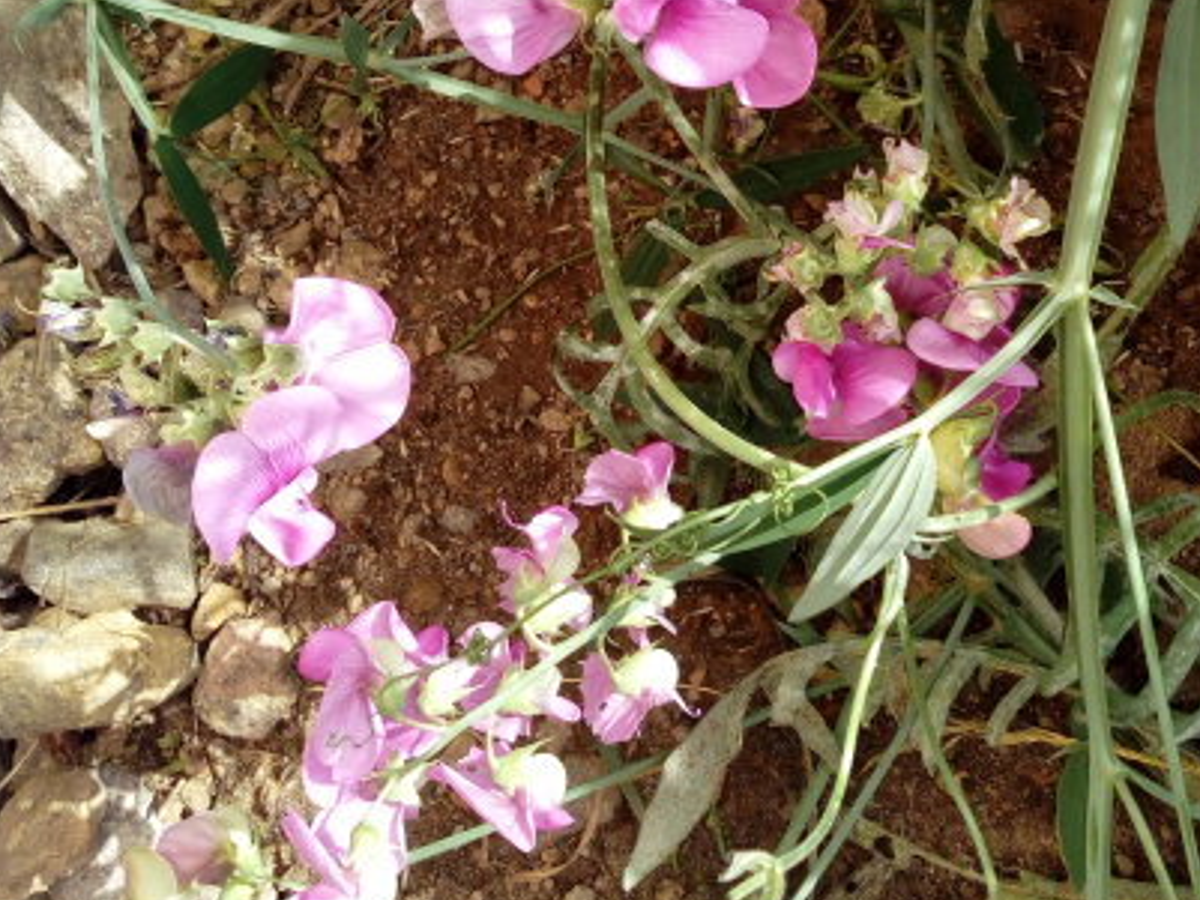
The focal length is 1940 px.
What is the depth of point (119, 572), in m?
0.430
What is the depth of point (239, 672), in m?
0.423
